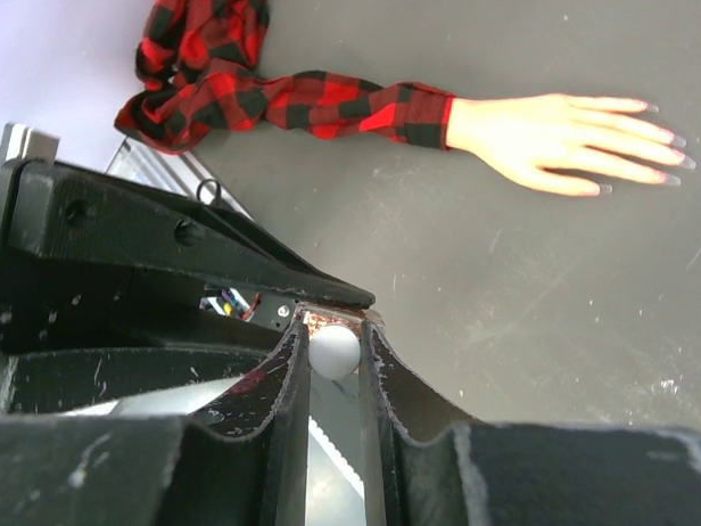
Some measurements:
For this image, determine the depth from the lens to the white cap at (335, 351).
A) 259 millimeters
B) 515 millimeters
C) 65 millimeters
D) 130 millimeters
D
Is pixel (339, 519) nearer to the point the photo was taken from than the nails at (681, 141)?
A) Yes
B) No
B
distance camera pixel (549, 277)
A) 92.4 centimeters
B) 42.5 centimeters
B
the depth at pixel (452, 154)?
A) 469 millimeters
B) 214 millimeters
A
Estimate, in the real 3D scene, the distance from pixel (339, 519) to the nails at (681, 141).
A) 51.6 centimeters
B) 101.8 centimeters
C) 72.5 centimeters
A
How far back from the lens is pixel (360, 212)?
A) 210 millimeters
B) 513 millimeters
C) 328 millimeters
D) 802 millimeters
B
